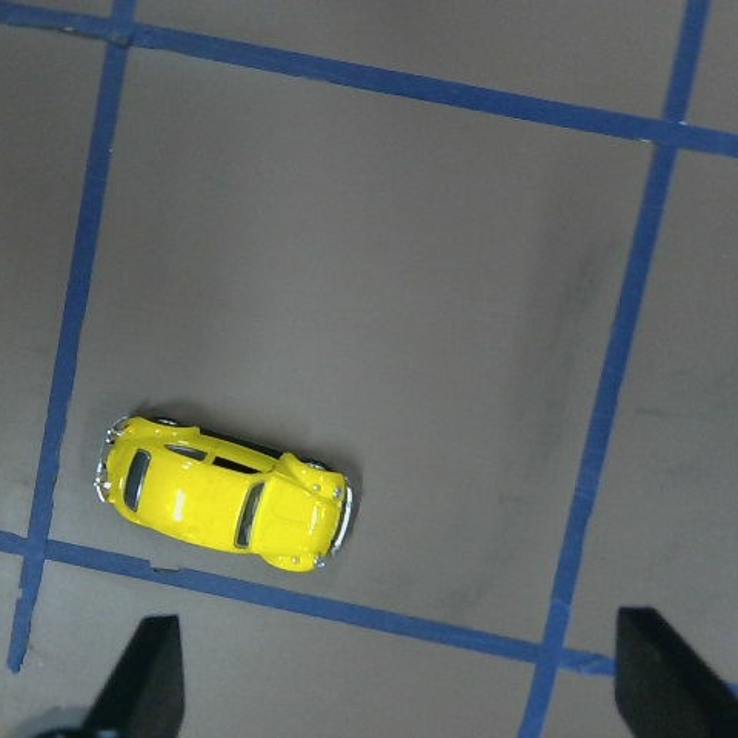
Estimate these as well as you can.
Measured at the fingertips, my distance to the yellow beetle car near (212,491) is 15.2 centimeters.
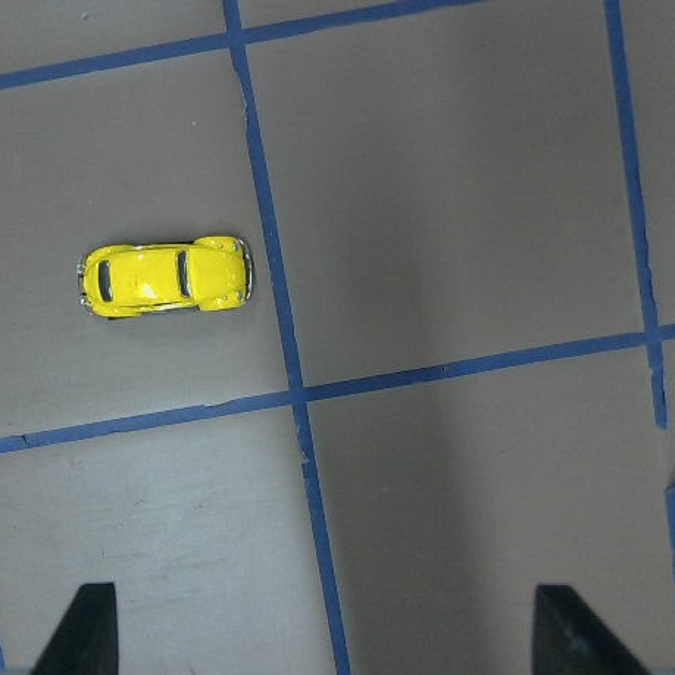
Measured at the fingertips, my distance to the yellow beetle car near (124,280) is 30.3 centimeters.
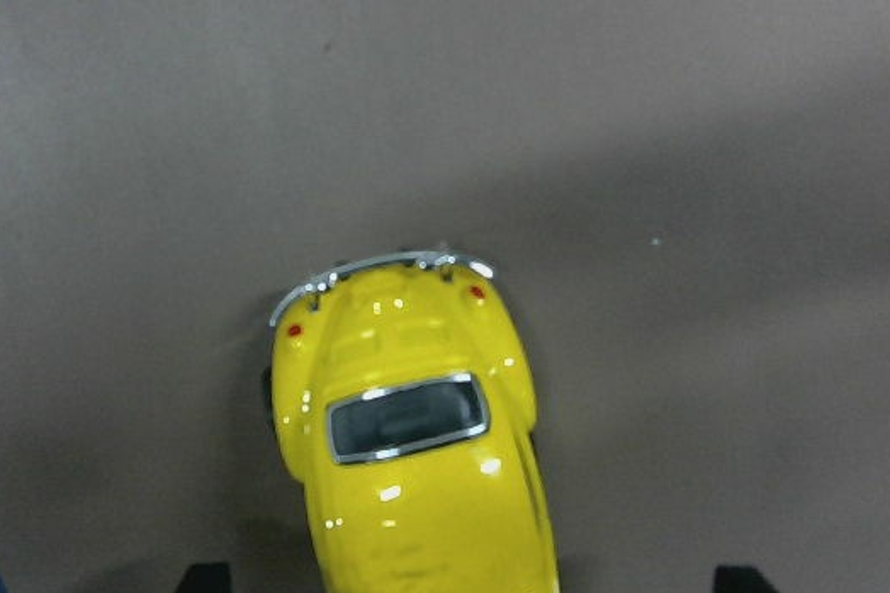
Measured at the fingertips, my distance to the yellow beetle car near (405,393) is 5.5 centimeters.
